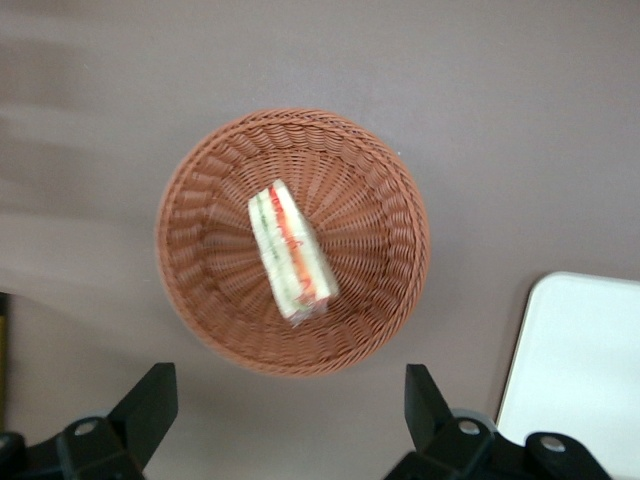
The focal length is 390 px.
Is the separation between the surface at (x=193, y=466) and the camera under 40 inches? yes
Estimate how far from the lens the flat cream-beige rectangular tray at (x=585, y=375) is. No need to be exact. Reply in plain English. I'd estimate 19 inches.
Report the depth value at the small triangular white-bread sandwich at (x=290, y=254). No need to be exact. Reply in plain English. That's 14 inches.
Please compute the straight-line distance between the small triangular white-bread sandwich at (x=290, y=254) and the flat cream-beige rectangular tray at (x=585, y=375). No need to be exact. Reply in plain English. Around 17 inches.
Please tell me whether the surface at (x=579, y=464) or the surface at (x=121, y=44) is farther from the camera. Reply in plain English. Farther: the surface at (x=121, y=44)
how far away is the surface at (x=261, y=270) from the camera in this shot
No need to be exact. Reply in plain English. Close to 18 inches.
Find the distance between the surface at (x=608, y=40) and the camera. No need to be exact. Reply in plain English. The surface at (x=608, y=40) sits about 16 inches away.
